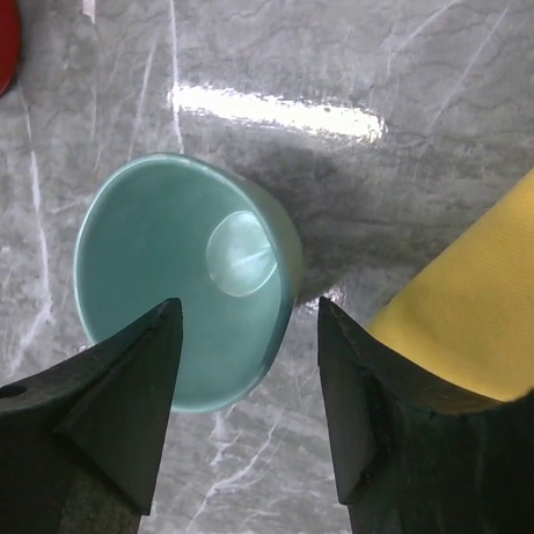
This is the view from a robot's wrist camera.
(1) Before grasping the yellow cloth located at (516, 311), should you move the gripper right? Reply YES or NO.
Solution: YES.
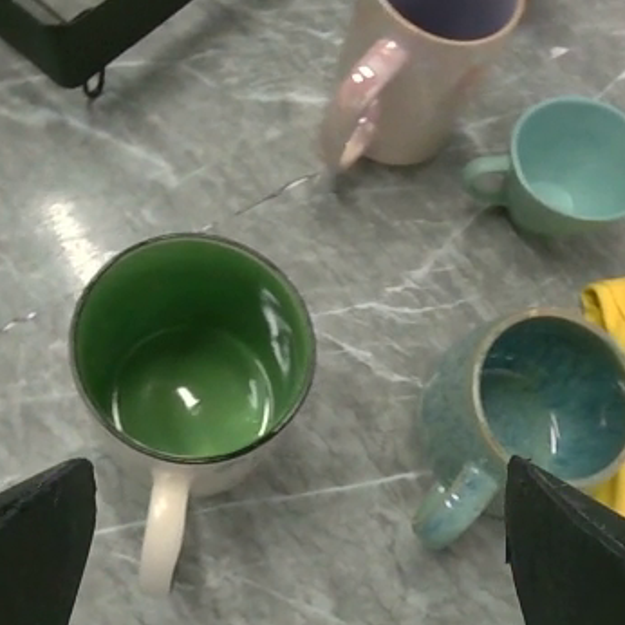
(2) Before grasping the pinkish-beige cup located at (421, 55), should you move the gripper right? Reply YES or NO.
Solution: YES.
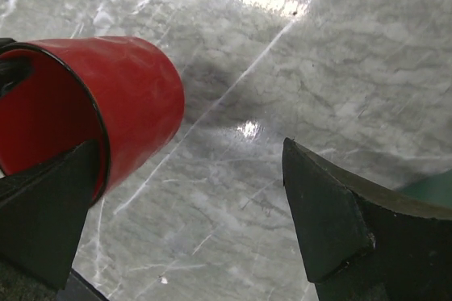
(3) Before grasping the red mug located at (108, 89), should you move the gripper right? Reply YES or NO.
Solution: NO.
